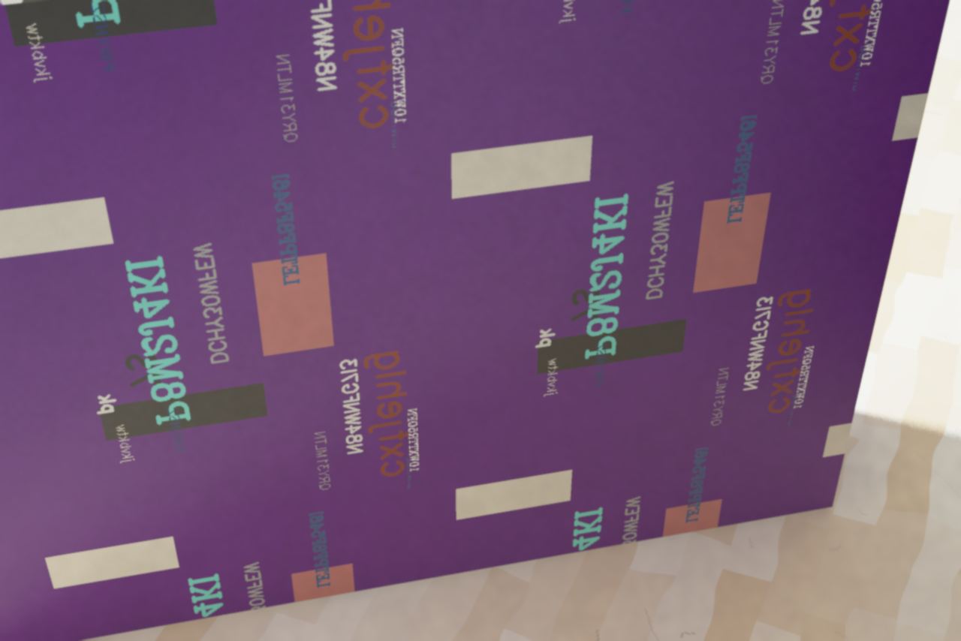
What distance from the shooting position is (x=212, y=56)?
0.329 metres

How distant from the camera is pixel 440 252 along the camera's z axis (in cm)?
38.0

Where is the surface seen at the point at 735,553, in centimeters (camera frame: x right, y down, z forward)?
(8.3, 7.6, 47.3)

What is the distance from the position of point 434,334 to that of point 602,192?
2.40 inches

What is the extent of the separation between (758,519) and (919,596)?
0.184 feet

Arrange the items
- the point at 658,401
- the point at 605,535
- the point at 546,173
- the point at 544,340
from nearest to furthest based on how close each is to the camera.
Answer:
the point at 546,173 → the point at 544,340 → the point at 658,401 → the point at 605,535

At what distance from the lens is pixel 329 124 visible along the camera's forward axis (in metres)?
0.348

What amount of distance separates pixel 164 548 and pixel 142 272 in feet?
0.336

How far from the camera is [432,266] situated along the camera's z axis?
383 millimetres

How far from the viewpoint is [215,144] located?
34.4cm

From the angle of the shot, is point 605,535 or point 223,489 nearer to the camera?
point 223,489

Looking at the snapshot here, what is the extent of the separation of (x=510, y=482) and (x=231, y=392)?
0.315 ft

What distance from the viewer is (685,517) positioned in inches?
18.62

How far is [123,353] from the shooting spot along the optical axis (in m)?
0.378

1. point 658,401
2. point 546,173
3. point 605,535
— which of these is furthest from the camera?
point 605,535

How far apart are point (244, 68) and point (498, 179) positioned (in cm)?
7.2

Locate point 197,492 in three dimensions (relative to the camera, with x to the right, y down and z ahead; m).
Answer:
(-0.081, 0.049, 0.416)

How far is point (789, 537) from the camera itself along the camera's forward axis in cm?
47.8

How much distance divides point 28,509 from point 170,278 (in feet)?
0.290

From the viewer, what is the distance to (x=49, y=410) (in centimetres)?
38.4

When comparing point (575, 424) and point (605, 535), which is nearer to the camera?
point (575, 424)

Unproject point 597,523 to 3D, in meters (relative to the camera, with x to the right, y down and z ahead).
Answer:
(0.038, 0.065, 0.465)
